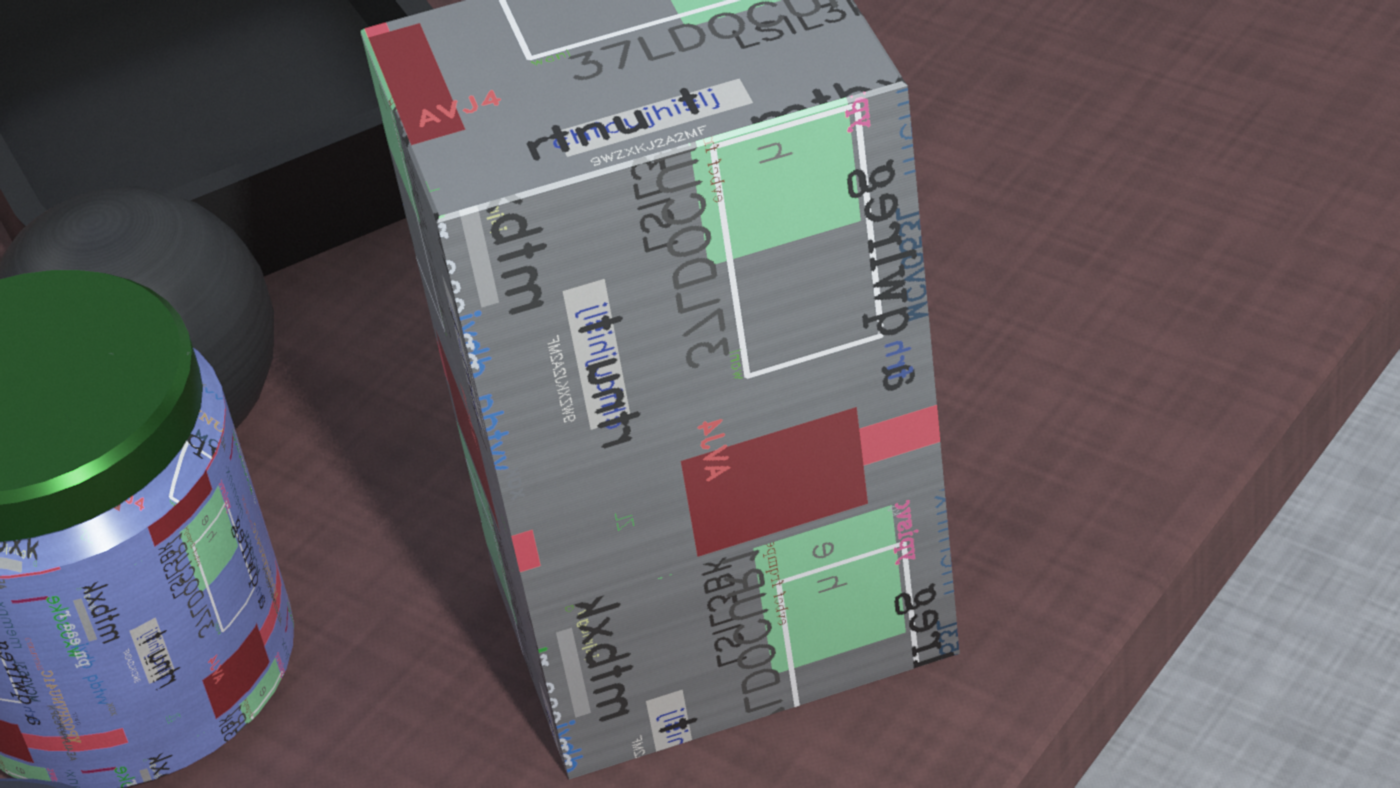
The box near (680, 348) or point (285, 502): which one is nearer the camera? The box near (680, 348).
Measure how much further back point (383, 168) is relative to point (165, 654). 15.8 centimetres.
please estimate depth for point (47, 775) 68.5 centimetres.
